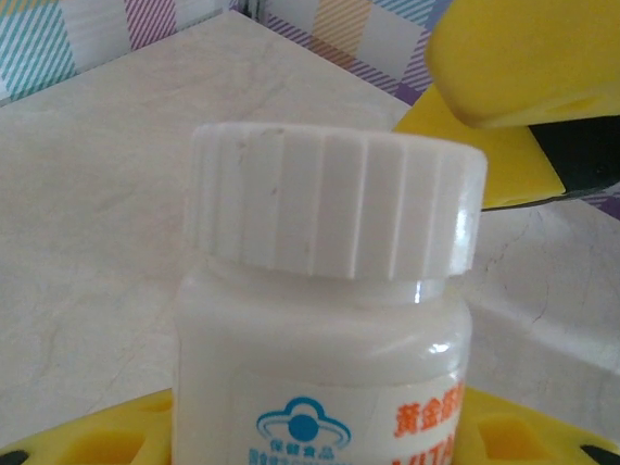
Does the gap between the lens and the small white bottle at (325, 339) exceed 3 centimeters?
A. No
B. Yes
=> B
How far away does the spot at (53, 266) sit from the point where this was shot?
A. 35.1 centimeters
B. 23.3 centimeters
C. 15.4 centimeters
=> A
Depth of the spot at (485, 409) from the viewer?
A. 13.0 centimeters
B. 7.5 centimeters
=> B
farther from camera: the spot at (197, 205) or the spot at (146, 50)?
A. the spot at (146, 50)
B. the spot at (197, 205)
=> A
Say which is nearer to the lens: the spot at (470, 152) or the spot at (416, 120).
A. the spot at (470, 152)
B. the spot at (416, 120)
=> A
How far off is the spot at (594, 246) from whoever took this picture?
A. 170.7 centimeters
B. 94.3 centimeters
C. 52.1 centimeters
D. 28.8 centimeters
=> C
